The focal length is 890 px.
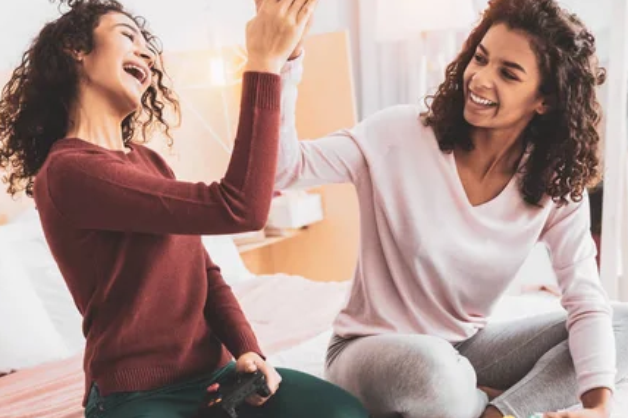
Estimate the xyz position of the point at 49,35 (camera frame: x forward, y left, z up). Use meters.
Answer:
(1.15, 0.34, 0.22)

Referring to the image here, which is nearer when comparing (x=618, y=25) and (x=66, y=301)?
(x=66, y=301)

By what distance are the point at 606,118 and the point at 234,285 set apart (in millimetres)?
1083

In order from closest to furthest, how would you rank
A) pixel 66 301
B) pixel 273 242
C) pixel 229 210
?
pixel 229 210, pixel 66 301, pixel 273 242

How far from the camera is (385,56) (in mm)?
3000

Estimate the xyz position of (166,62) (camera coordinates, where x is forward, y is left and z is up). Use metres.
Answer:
(2.31, 0.38, 0.38)

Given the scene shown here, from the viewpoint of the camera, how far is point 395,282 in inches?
50.5

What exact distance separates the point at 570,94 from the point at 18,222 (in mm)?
1225

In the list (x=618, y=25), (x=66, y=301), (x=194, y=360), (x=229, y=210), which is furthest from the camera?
(x=618, y=25)

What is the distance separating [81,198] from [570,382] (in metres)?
0.72

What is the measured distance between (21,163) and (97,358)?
0.94 feet

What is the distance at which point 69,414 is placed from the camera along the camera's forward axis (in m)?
1.41

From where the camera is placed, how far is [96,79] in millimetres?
1140

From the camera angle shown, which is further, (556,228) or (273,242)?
(273,242)

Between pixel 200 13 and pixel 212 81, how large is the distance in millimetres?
185

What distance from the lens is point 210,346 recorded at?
47.3 inches

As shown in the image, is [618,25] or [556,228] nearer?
[556,228]

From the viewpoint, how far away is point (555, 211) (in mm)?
1332

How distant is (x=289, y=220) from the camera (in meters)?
2.66

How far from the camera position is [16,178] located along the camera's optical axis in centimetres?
123

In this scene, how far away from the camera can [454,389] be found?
3.76 ft

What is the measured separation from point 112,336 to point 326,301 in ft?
2.92

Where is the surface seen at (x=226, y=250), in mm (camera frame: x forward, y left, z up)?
(2247, 219, -103)
